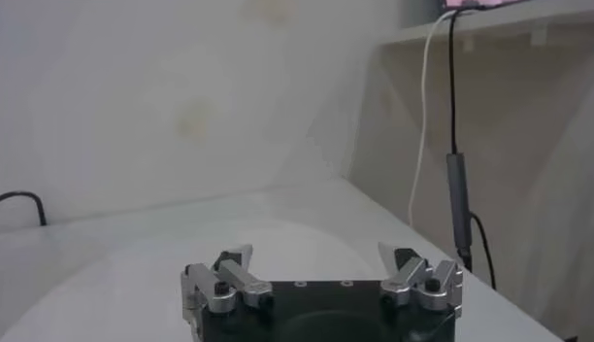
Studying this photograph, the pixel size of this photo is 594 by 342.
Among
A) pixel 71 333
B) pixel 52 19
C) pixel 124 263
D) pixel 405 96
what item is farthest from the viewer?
pixel 405 96

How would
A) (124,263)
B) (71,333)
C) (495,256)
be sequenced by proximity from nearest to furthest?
(71,333)
(124,263)
(495,256)

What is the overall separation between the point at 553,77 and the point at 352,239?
65.8 cm

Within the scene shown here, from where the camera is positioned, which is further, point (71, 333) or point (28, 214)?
point (28, 214)

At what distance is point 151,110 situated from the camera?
50.9 cm

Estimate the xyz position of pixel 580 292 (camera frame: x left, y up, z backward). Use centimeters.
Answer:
(-84.3, -36.1, -91.9)

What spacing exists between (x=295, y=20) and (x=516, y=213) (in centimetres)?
69.5

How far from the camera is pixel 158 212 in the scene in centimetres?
52.3

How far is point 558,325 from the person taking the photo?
0.931m

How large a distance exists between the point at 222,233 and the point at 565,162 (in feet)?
2.783

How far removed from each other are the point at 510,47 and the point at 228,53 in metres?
0.572

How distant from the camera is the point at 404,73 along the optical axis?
0.611m

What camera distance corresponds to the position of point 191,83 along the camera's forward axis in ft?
1.693

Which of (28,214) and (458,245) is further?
(28,214)

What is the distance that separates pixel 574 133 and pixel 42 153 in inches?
43.23

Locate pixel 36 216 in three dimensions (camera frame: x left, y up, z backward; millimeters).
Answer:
(406, -70, -497)

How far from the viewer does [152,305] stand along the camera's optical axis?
0.990 feet

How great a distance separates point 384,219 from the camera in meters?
0.451

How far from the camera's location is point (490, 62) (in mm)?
647

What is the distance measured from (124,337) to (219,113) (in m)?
0.361

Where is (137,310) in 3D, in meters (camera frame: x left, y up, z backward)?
(0.149, -0.130, -0.295)

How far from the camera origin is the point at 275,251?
0.375 metres

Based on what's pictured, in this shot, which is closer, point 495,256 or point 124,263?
point 124,263
